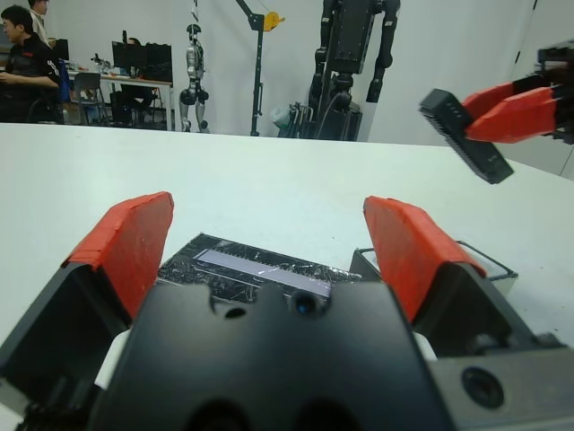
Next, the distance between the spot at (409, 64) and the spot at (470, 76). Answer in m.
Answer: Close to 0.447 meters.
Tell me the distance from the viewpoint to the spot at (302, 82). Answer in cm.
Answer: It's about 149.3 centimeters away.
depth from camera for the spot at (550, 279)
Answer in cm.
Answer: It's about 24.1 centimeters away.
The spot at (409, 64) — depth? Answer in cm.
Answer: That's 163.8 centimeters.
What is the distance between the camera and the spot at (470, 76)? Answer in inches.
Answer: The spot at (470, 76) sits about 67.4 inches away.
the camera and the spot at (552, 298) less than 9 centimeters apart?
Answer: Nope.
